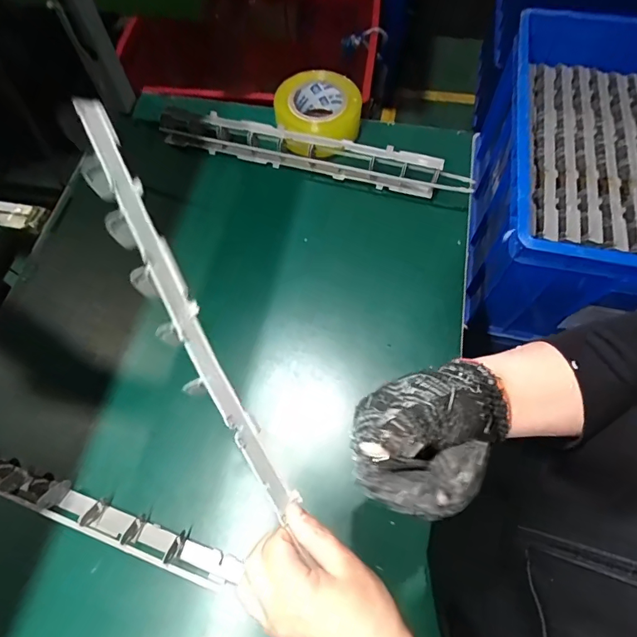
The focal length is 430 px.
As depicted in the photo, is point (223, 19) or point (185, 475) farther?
point (223, 19)

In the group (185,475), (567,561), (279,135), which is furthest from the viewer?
(279,135)

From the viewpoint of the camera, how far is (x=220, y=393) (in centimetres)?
31.8

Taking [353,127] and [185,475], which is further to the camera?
[353,127]

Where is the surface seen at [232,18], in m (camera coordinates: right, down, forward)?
(-0.321, -1.122, 1.612)

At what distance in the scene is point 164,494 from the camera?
468mm

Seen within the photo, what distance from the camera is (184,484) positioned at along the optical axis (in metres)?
0.475

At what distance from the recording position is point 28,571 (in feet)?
1.752

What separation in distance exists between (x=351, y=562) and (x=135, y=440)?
0.317 m

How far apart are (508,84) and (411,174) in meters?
0.478

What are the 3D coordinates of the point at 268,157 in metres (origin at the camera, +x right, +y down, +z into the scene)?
(-0.076, -0.244, 0.654)

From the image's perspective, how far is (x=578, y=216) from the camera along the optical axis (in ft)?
2.253

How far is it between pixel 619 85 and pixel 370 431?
0.936 meters

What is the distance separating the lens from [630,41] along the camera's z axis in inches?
30.02

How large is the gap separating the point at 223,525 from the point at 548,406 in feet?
1.132

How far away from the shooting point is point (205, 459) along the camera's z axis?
1.593 feet

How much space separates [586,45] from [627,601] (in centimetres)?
93.6

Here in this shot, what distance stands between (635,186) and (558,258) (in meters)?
0.265

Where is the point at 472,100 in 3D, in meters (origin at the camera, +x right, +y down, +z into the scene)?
(0.660, -0.934, 1.850)

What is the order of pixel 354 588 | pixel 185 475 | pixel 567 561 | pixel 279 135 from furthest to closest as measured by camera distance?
pixel 279 135 → pixel 185 475 → pixel 354 588 → pixel 567 561

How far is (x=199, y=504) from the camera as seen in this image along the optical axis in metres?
0.466

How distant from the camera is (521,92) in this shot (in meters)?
0.787

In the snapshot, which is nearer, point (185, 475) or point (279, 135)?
point (185, 475)
